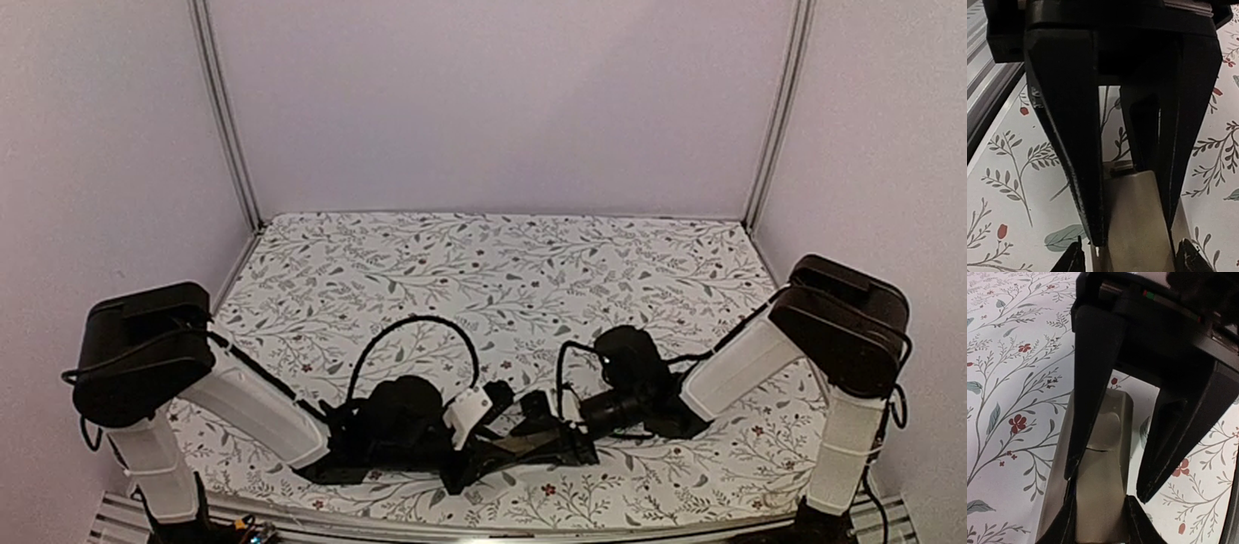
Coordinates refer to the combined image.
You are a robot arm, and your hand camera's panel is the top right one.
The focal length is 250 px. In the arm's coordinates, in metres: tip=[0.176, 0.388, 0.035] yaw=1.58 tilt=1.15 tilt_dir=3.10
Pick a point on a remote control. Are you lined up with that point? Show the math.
Remote control: pixel (1136, 242)
Spot straight below the gripper: (1129, 251)
Error right in the picture ≈ 0.002 m
Error up in the picture ≈ 0.002 m
Picture right, in the arm's axes = (cos(yaw), sin(yaw)) = (cos(1.58), sin(1.58)) = (-0.009, 1.000)
Picture up, in the arm's axes = (-sin(yaw), cos(yaw)) = (-1.000, -0.009)
Move = error right · picture right + error up · picture up = 0.002 · (-0.009, 1.000) + 0.002 · (-1.000, -0.009) = (-0.002, 0.002) m
Goal = tip + move = (0.176, 0.388) + (-0.002, 0.002) = (0.174, 0.390) m
Distance to move = √((-0.002)² + 0.002²) = 0.003 m
Lined up (within 0.02 m)? 0.003 < 0.02, so yes
